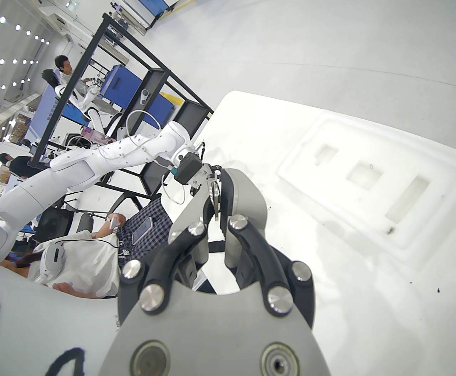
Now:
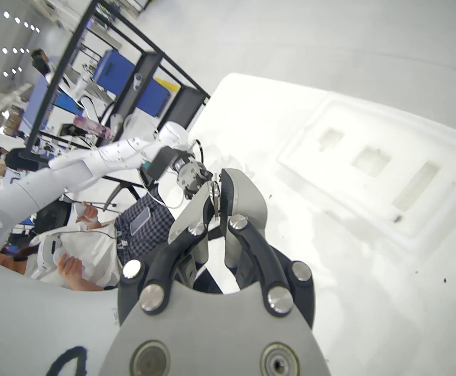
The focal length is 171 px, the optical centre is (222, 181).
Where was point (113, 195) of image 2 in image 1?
[115, 205]
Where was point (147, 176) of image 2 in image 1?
[149, 186]
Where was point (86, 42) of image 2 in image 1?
[94, 57]
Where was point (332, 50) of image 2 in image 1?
[329, 67]
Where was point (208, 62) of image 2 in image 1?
[212, 77]
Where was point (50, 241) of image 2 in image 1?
[54, 249]
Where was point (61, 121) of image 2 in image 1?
[67, 131]
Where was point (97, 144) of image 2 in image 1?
hidden
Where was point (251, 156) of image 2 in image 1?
[252, 169]
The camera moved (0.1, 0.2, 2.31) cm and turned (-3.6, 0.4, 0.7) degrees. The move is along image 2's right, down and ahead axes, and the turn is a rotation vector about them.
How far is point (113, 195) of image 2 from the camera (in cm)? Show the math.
Match in image 1: (115, 205)
Lens distortion: small
Without the rotation = (115, 205) rotated by (3.6, -0.4, -0.7) degrees = (114, 196)
Disparity in x = 114 - 113 = 1 px, too small to triangulate
Depth ≈ 103.1 cm
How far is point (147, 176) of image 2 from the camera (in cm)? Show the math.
Match in image 1: (149, 186)
Lens distortion: small
Without the rotation = (149, 186) rotated by (3.6, -0.4, -0.7) degrees = (148, 176)
Disparity in x = 148 - 147 = 1 px, too small to triangulate
Depth ≈ 132.7 cm
